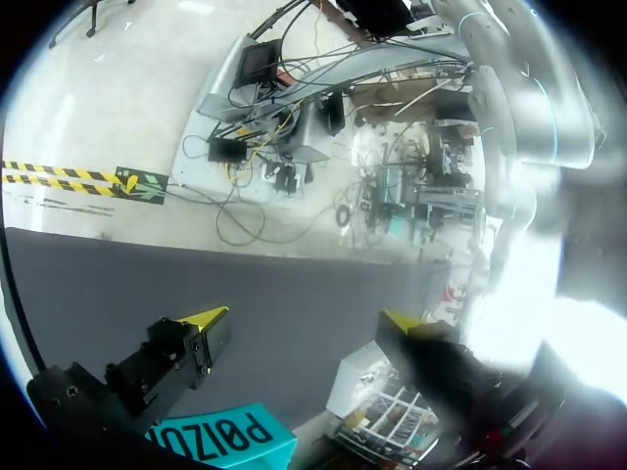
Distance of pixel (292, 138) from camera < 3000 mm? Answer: yep
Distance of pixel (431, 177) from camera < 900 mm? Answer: nope
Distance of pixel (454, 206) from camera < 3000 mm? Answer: yep
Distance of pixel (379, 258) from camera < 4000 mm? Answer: yep
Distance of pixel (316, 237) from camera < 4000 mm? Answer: yep
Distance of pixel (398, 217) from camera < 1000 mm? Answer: nope
